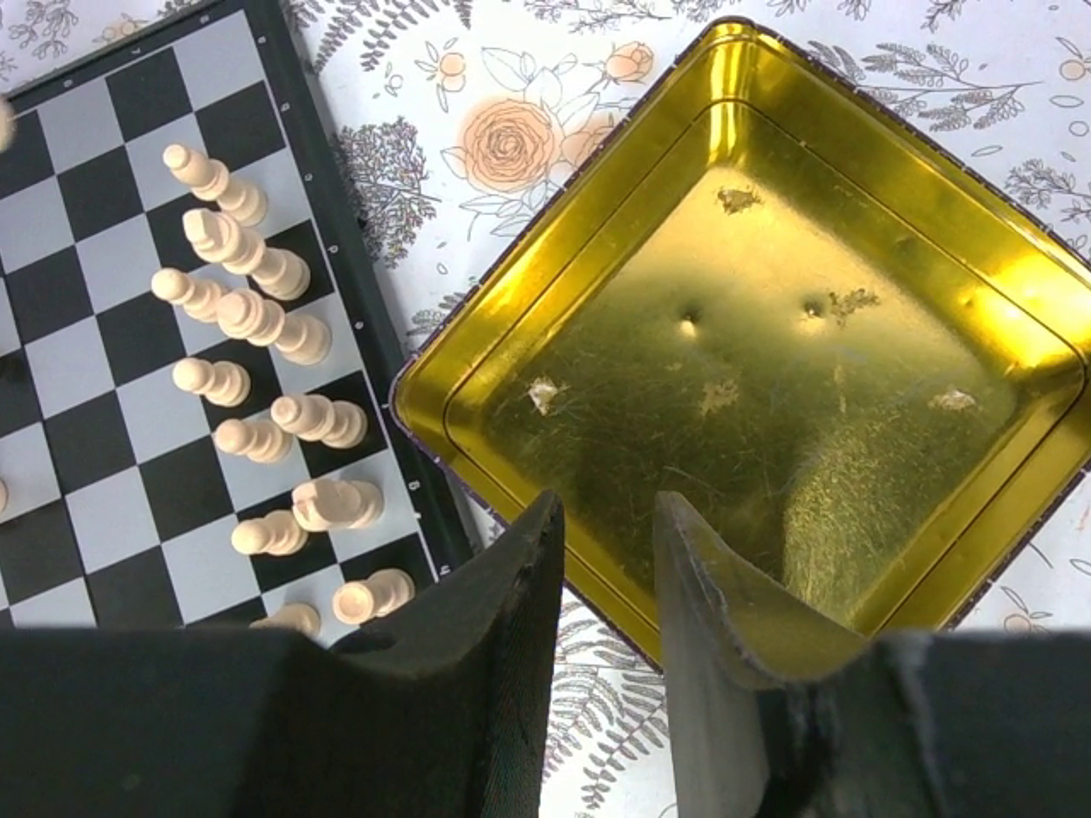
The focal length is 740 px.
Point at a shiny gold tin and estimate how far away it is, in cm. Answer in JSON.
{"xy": [779, 331], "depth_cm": 26.6}
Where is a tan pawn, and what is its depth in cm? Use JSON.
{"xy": [363, 600], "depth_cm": 23.0}
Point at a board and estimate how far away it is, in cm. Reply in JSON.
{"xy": [31, 230], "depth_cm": 29.3}
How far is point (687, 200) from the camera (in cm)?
27.7
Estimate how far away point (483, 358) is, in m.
0.266
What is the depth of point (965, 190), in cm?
22.3
